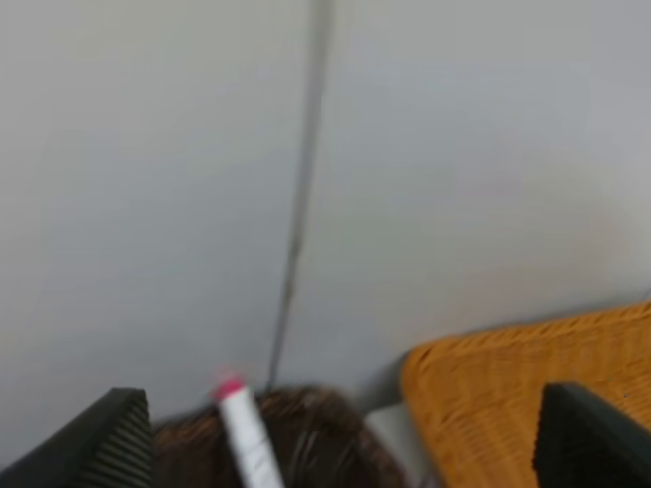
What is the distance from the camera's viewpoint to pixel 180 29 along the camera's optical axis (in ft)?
0.655

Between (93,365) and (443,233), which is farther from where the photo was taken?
(443,233)

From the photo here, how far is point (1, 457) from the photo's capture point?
316 mm

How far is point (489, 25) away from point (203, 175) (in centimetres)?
12.7

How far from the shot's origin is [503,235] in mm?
381

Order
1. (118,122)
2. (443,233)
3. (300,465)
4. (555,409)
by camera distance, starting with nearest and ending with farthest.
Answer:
(555,409)
(118,122)
(443,233)
(300,465)

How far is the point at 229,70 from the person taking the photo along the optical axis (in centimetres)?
21.7

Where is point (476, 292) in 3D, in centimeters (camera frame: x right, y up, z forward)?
(9.9, -3.2, 42.0)

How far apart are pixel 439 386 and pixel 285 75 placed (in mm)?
291

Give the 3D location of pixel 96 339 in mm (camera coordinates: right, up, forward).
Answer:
(-102, -42, 285)

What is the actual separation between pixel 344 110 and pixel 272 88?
1.38 inches

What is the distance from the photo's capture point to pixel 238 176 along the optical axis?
0.828 feet

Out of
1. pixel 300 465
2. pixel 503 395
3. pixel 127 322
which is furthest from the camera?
pixel 503 395

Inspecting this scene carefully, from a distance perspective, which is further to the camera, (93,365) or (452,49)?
(93,365)

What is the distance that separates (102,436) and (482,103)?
0.234m

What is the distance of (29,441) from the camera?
317 mm

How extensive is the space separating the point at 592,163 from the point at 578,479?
295 mm

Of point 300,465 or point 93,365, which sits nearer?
point 93,365

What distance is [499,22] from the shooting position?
256mm

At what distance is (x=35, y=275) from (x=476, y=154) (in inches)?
8.00

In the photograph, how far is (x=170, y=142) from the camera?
227 mm

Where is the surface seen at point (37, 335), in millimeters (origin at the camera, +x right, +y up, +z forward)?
(-120, -38, 268)

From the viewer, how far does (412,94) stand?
263 mm
